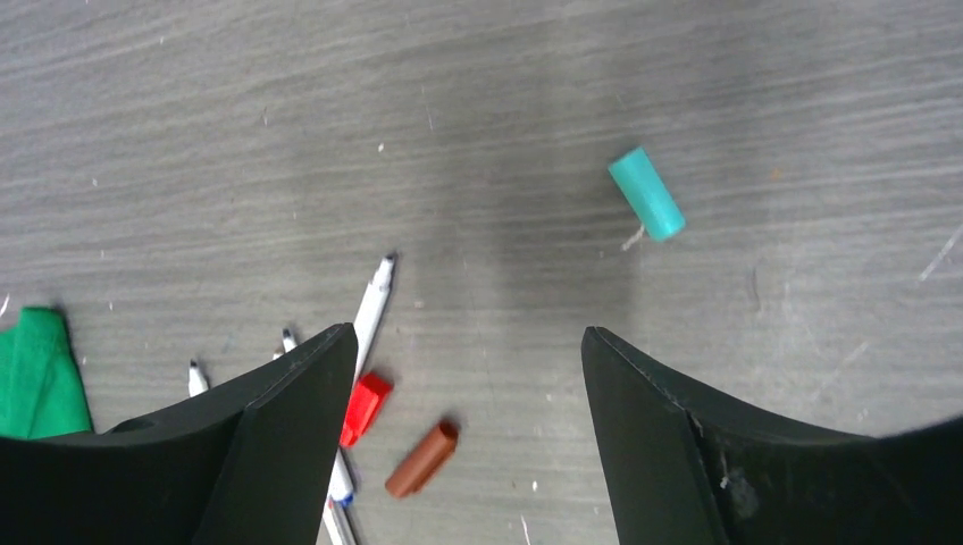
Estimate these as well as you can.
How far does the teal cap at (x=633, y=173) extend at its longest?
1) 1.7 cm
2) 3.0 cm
2) 3.0 cm
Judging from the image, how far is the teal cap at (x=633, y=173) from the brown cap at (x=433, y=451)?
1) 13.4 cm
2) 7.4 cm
1) 13.4 cm
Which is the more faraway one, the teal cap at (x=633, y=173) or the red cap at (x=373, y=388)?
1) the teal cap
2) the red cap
2) the red cap
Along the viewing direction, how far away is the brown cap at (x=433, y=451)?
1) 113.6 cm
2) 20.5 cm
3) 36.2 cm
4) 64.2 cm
2) 20.5 cm
